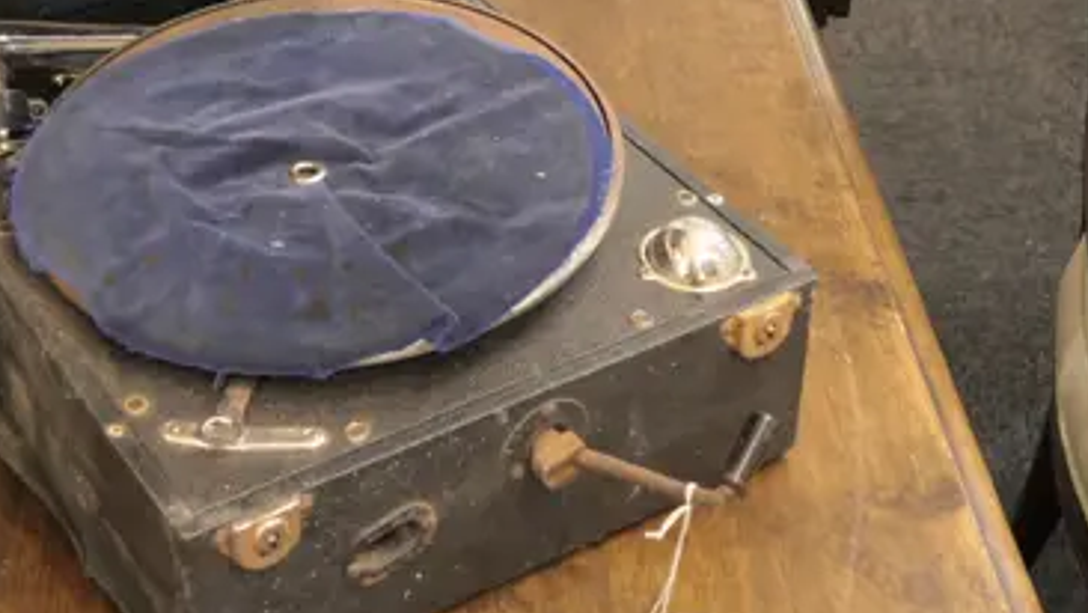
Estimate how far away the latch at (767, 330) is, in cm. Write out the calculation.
Endpoints: (721, 336), (804, 302)
Actual span ≈ 3.5 cm
Span in the image = √((804 − 721)² + (336 − 302)²) = 90 px
Focal length ≈ 2460 px
Distance from the camera = focal length × actual span / span in the image = 2460 × 3.5 / 90 = 95.7 cm
